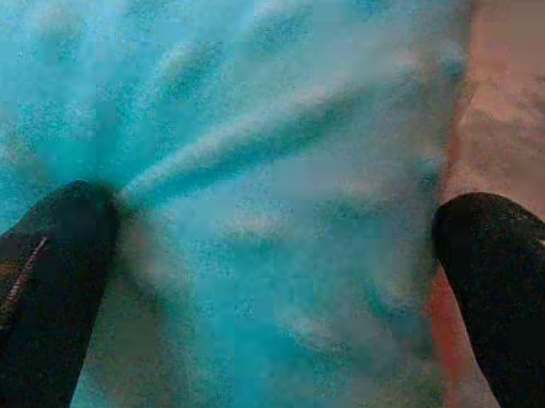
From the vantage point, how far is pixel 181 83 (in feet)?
0.290

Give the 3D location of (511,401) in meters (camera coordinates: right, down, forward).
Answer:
(0.037, 0.031, 0.084)

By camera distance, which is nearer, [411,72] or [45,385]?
[45,385]

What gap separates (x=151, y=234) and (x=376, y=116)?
0.047m

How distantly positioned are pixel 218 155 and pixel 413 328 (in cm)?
4.7

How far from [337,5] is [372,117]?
22 millimetres

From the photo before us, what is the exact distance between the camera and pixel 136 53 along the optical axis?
8.9 cm

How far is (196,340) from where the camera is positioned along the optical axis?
91 millimetres

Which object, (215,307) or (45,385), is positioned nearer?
(45,385)

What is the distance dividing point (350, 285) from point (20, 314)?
5.2 centimetres

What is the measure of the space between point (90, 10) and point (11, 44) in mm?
16

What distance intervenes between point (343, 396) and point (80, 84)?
7.2 cm

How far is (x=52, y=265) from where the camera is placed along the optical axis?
71mm

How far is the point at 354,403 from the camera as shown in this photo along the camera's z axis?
8.9 centimetres

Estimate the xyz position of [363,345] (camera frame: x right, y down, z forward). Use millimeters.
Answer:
(15, 24, 88)

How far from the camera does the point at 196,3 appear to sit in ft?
0.300

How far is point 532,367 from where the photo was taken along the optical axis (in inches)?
3.09

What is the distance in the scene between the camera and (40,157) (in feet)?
0.311

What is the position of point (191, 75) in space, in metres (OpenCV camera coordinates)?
(-0.015, -0.023, 0.088)

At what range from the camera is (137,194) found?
9.5 cm
